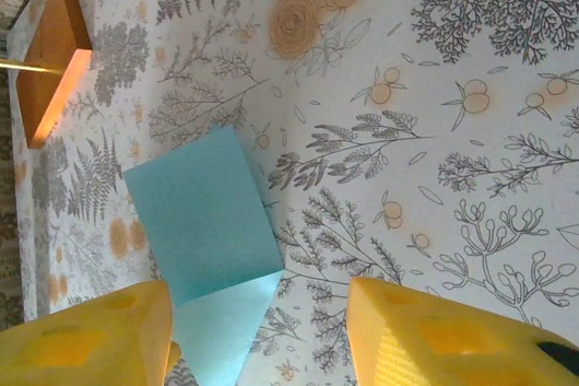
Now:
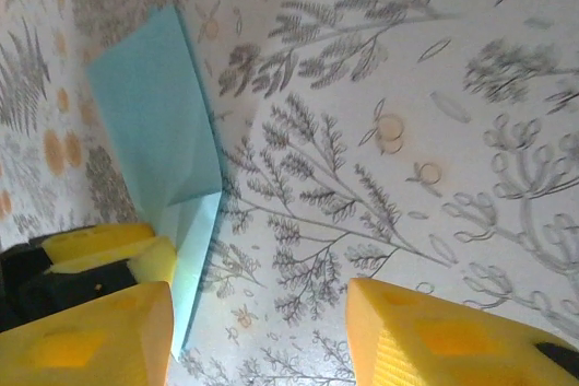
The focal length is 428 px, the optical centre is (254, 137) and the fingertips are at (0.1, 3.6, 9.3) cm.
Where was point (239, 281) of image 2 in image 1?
[283, 339]
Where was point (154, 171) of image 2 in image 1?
[210, 256]
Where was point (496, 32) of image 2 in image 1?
[453, 147]
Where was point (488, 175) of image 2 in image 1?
[459, 240]
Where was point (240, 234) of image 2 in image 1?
[284, 298]
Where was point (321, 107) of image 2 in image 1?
[345, 197]
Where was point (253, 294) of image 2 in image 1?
[295, 349]
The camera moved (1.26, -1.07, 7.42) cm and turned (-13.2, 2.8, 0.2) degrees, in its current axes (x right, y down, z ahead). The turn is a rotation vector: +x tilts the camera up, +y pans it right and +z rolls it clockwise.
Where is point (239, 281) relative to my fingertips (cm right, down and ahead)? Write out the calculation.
In image 1: (283, 339)
Lens distortion: small
Without the rotation = (283, 339) rotated by (13.2, -2.8, -0.2) degrees = (261, 228)
Parallax in y = 228 - 281 = -53 px
Pixels from centre = 228 - 137 = 91 px
Depth = (focal length * move down - pixels from centre * move ahead) / parallax = (428 * (-1.07) - 91 * 7.42) / (-53) = (-457.96 - 675.22) / (-53) = -1133.18 / (-53) = 21.4 cm
Right of the camera = (x - centre x) * depth / focal length = (239 - 254) * 21.4 / 428 = -0.8 cm
Down from the camera = (y - centre y) * depth / focal length = (281 - 137) * 21.4 / 428 = 7.2 cm
From the fingertips = (right, down, depth) - fingertips = (-0.8, 7.2, 21.4) - (0.1, 3.6, 9.3) = (-0.9, 3.6, 12.1) cm
Is that point where the fingertips would close? no
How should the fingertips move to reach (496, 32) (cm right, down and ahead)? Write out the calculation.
In image 1: (453, 147)
Lens distortion: small
Without the rotation = (453, 147) rotated by (13.2, -2.8, -0.2) degrees = (432, 47)
Parallax in x = 432 - 496 = -64 px
Pixels from centre = 432 - 254 = 178 px
Depth = (focal length * move right - pixels from centre * move ahead) / parallax = (428 * 1.26 - 178 * 7.42) / (-64) = (539.28 - 1320.76) / (-64) = -781.48 / (-64) = 12.2 cm
Right of the camera = (x - centre x) * depth / focal length = (496 - 254) * 12.2 / 428 = 6.9 cm
Down from the camera = (y - centre y) * depth / focal length = (32 - 137) * 12.2 / 428 = -3.0 cm
From the fingertips = (right, down, depth) - fingertips = (6.9, -3.0, 12.2) - (0.1, 3.6, 9.3) = (6.8, -6.6, 2.9) cm
Is that point where the fingertips would close? no
